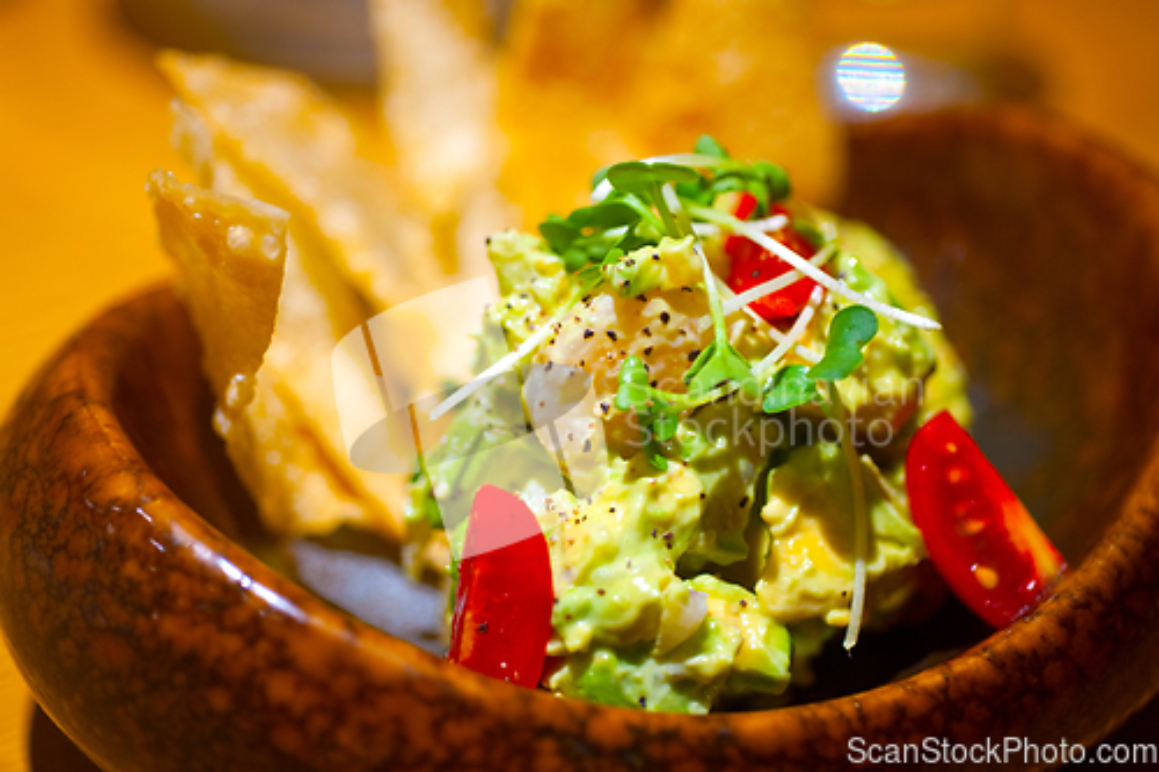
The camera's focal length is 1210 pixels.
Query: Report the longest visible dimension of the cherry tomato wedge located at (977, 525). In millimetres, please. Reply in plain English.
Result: 28 millimetres end to end.
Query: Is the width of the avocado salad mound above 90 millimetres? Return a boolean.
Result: False
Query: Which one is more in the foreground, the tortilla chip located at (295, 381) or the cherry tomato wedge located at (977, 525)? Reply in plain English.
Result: That's the cherry tomato wedge.
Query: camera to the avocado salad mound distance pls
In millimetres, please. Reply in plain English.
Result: Roughly 152 millimetres from the viewpoint.
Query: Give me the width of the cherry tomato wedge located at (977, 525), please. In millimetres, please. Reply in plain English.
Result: About 14 millimetres across.
